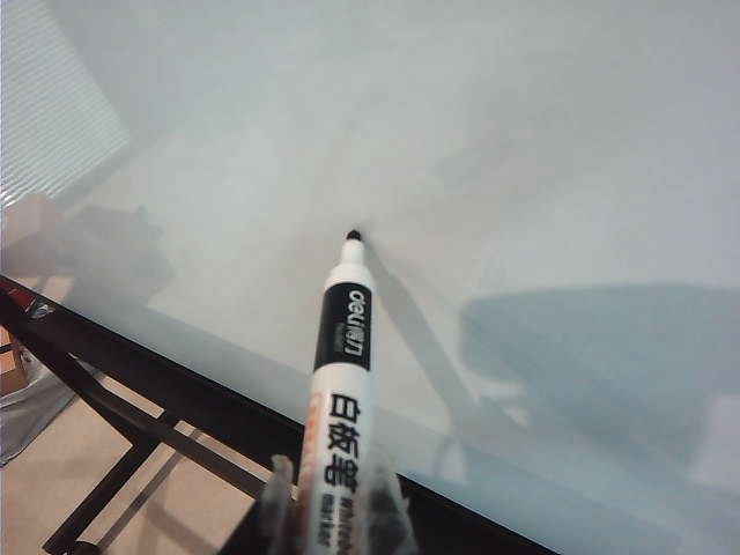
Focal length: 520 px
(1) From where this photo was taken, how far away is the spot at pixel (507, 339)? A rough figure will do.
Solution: roughly 17 centimetres
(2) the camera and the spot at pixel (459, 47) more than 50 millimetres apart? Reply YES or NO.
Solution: YES
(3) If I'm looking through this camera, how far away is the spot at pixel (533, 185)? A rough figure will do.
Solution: roughly 12 centimetres
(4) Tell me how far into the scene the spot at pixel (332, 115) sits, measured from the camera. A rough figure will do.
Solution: roughly 14 centimetres
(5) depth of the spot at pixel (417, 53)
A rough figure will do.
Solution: roughly 11 centimetres
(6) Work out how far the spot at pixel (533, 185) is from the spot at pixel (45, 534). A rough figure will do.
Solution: roughly 163 centimetres
